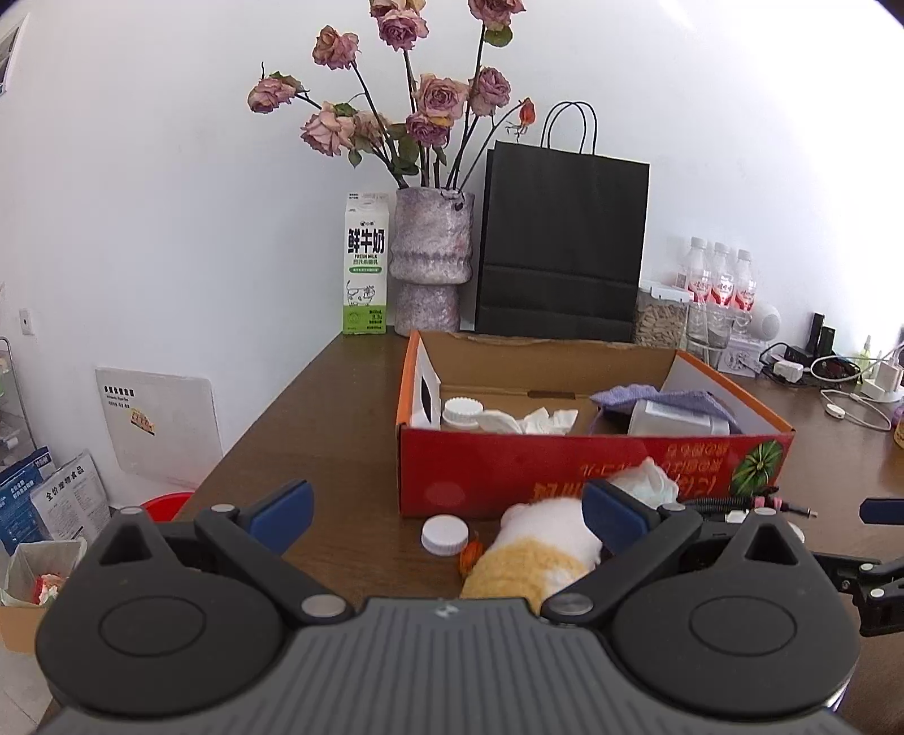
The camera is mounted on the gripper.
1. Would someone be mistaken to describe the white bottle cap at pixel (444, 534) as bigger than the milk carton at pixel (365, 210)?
Yes.
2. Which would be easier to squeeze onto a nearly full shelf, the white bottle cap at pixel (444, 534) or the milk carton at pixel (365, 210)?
The white bottle cap.
